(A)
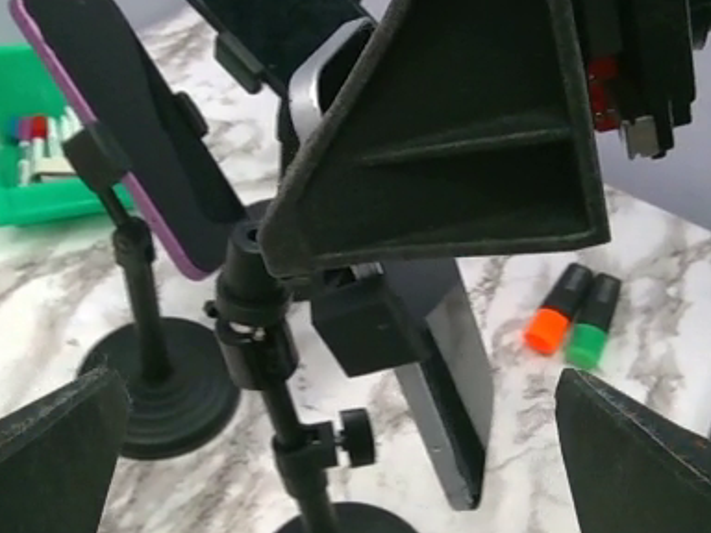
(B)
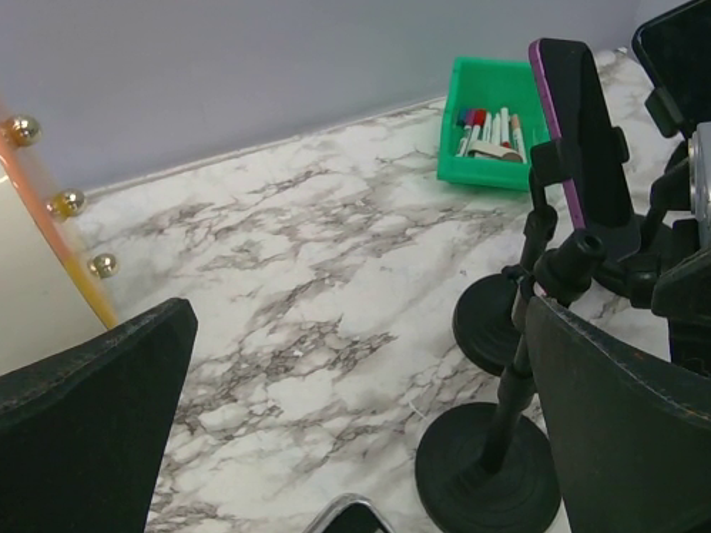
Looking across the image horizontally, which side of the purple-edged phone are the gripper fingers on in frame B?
Left
